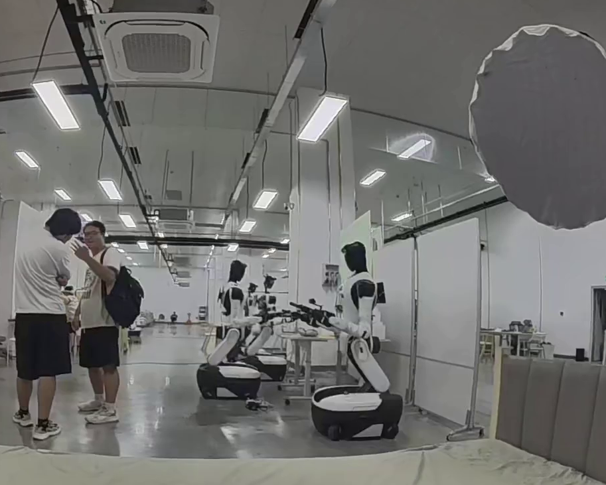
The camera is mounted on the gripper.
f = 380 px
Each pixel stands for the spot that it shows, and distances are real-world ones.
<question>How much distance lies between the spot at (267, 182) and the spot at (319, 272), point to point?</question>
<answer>2.97 metres</answer>
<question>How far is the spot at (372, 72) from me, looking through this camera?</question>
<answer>6.53 metres</answer>
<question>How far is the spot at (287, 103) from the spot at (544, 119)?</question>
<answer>6.66 metres</answer>
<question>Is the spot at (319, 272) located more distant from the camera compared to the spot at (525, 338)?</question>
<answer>nope</answer>
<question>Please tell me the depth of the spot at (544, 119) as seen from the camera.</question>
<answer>1.35 metres</answer>
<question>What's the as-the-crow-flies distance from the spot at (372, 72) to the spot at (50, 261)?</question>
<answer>6.18 metres</answer>
